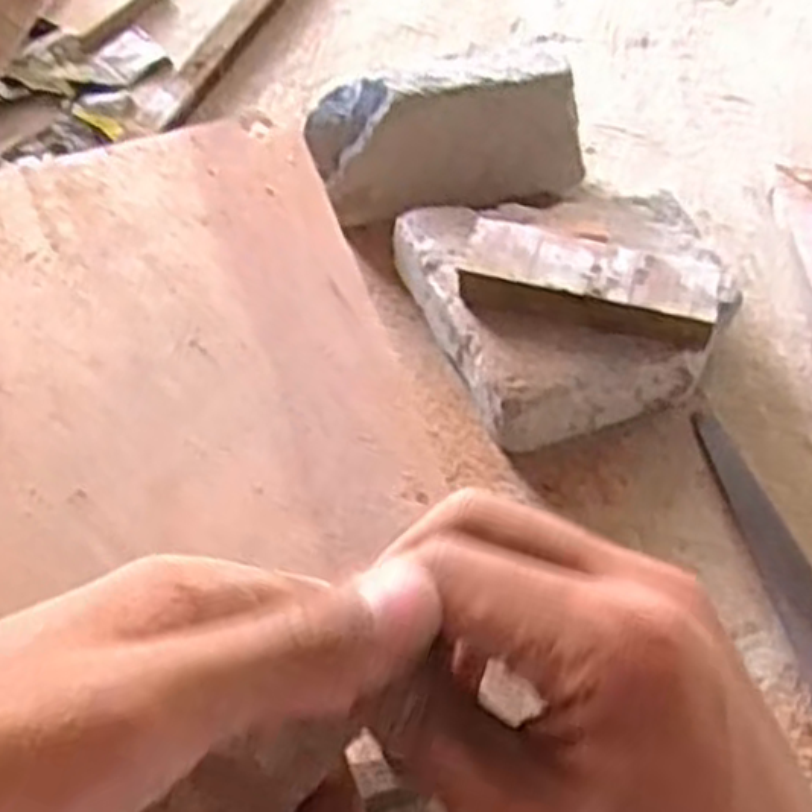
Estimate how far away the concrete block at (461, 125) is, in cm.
87.9
